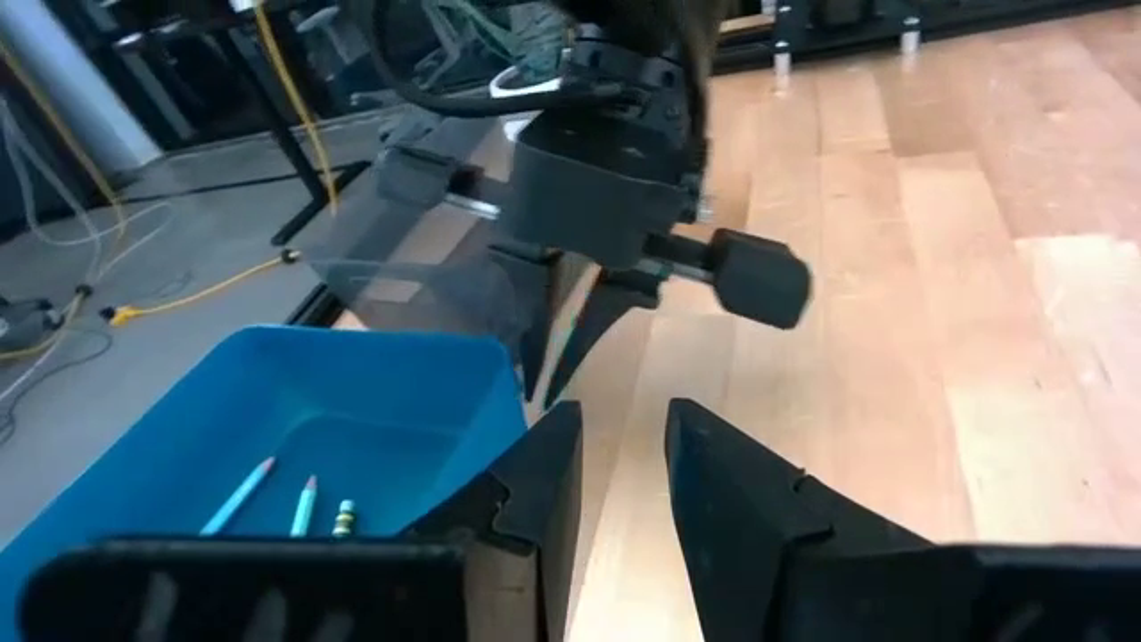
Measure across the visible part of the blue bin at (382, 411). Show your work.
True size ≈ 21.0 cm
Edge pixels: (49, 506), (514, 377)
Apparent size = √((514 - 49)² + (506 - 377)²) = 483 px
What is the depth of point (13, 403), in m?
2.260
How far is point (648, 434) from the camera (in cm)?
27.6
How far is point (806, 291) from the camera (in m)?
0.234
